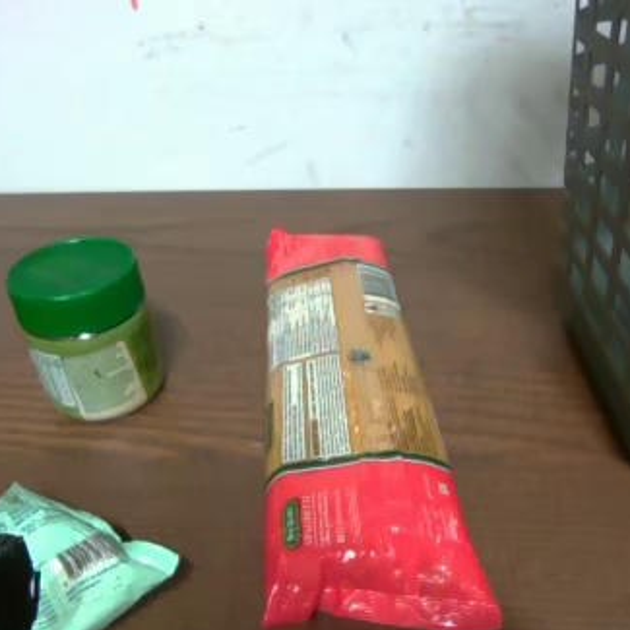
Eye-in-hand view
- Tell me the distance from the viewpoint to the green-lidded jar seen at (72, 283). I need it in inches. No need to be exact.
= 12
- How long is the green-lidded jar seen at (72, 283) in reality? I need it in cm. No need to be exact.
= 10
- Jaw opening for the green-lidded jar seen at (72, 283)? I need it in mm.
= 60
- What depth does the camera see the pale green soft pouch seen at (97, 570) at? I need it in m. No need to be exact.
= 0.24
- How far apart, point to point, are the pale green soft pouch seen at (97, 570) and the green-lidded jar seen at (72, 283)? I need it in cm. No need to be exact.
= 15
